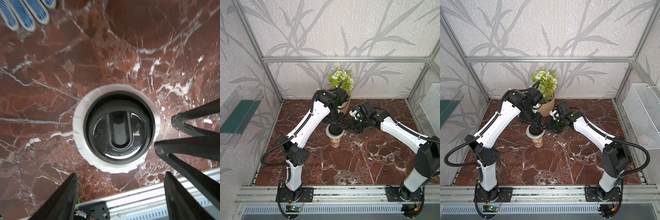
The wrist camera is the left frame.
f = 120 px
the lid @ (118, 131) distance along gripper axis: 2.0 in
